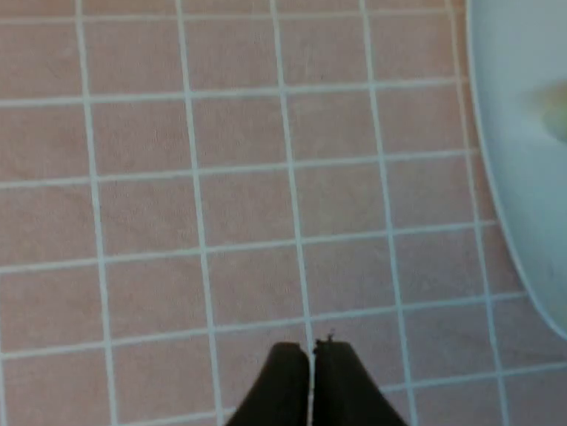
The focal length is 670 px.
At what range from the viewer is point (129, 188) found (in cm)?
32.2

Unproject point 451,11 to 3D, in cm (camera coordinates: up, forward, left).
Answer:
(10.8, 36.0, -9.0)

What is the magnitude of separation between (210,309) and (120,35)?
14.0cm

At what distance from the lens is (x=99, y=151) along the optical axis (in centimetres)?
32.2

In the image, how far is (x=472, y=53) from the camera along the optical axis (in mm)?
335

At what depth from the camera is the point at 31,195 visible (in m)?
0.314

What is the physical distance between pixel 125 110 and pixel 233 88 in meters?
0.053

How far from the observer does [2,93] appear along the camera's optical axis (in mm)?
318

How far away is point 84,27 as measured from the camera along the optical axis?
32.8 centimetres

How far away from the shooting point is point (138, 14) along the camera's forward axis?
334 mm

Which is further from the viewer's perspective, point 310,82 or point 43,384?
point 310,82

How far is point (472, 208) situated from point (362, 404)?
10.73 inches

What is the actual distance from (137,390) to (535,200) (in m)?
0.221

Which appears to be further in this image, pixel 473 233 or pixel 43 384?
pixel 473 233

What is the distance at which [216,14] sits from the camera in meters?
0.340

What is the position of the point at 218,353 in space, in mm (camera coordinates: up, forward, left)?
(-67, 319, 31)

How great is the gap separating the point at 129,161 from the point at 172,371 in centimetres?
10.2

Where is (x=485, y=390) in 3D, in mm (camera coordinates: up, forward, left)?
(-90, 337, -102)

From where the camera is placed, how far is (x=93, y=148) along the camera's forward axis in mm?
322

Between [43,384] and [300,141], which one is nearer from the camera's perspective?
[43,384]

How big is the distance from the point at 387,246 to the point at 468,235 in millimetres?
44
